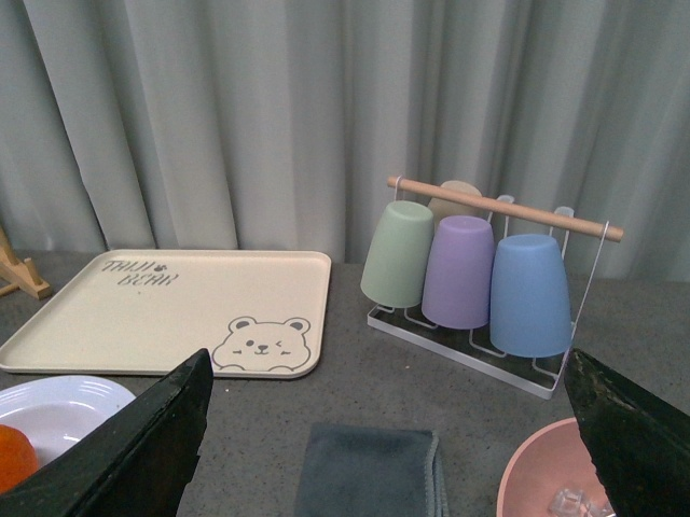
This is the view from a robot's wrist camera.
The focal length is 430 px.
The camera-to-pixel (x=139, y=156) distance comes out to 0.652 m.
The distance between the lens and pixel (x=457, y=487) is 0.362 m.
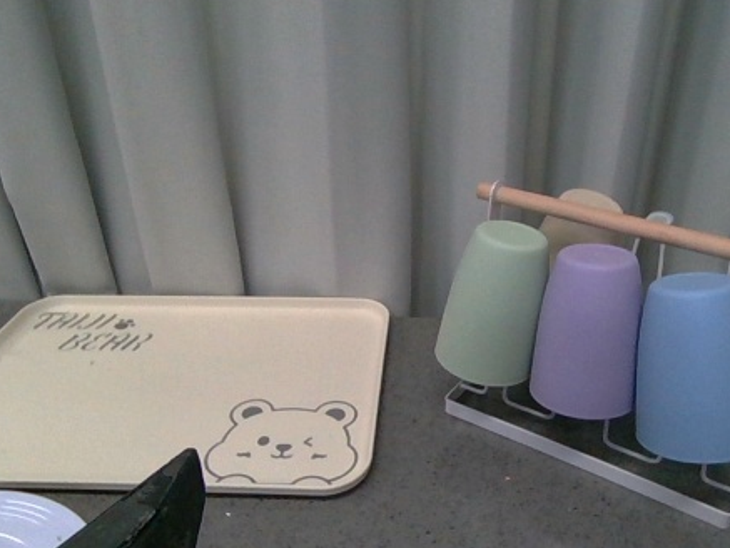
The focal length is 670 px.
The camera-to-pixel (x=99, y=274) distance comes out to 0.733 m.
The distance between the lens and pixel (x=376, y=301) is 0.681 m.
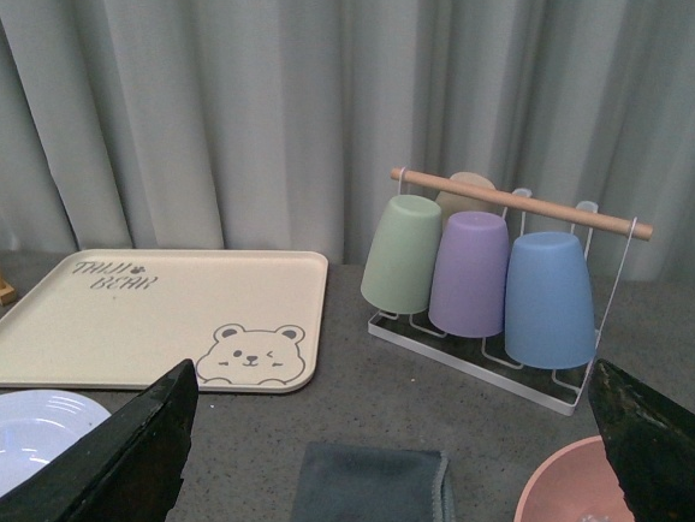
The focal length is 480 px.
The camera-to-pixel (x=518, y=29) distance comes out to 0.541 m.
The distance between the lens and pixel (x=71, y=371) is 0.505 m.
